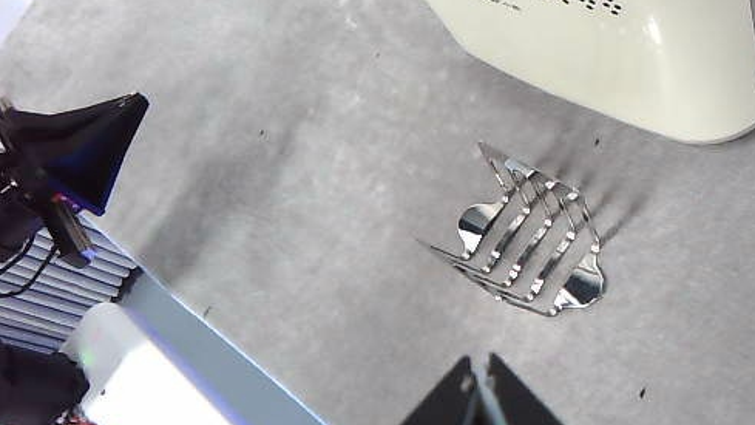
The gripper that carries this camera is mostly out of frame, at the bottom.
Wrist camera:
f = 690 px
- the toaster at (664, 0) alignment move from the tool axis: Right 8cm / up 6cm
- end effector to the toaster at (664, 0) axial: 20cm
